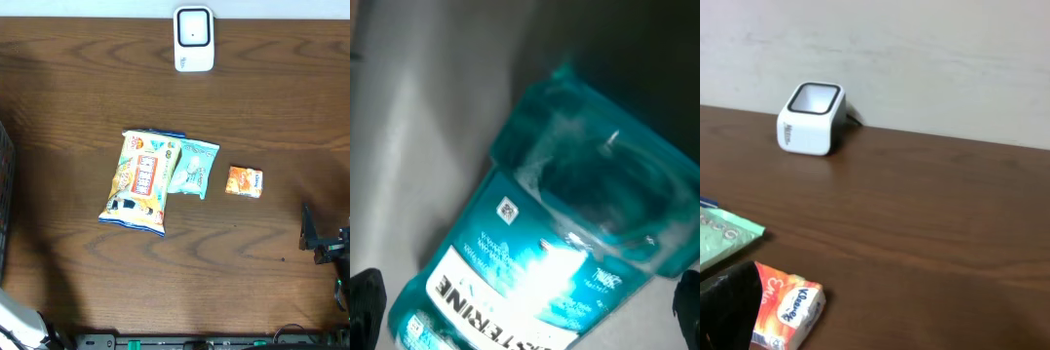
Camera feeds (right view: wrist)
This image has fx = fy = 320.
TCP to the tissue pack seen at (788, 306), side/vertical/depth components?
Shift 9.9 cm to the left, 12.2 cm down and 10.4 cm forward.
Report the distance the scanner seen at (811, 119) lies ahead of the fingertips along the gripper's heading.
Around 38.0 cm forward.
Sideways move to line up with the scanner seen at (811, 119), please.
About 15.7 cm to the left.
